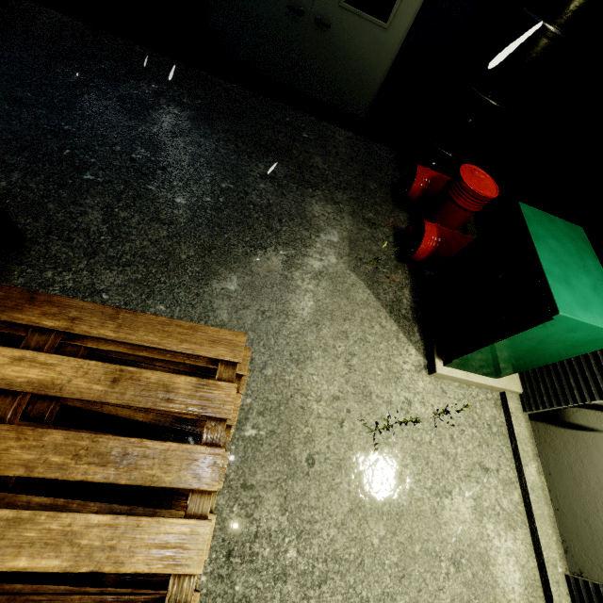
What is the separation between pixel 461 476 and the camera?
10.4ft

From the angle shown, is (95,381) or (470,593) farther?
(470,593)

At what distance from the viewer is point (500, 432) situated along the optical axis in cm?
357

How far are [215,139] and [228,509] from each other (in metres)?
4.50

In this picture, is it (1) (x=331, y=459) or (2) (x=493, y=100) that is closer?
(1) (x=331, y=459)

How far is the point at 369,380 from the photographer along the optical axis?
3.35 metres

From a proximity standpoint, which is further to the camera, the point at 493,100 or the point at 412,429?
the point at 493,100

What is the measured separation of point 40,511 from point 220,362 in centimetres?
89

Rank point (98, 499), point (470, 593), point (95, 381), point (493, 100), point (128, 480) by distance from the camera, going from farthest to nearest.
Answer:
point (493, 100) → point (470, 593) → point (98, 499) → point (95, 381) → point (128, 480)

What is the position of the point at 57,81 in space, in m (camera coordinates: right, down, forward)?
(-3.18, -2.87, 3.93)

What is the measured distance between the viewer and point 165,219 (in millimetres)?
3477

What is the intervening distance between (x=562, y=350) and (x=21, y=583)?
4040mm

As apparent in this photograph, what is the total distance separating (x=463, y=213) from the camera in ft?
13.7

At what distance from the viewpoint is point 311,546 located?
247 centimetres

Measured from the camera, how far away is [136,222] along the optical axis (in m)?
3.34

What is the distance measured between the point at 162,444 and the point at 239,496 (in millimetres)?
1455

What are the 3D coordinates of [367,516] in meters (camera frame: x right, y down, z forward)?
(0.60, 1.93, 2.70)

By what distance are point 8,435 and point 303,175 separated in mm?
4369

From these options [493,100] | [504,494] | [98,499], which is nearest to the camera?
[98,499]

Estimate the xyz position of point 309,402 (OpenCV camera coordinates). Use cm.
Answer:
(8, 101, 301)

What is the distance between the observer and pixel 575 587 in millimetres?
2828

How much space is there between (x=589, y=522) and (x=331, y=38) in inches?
276

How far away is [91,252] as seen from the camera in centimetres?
303
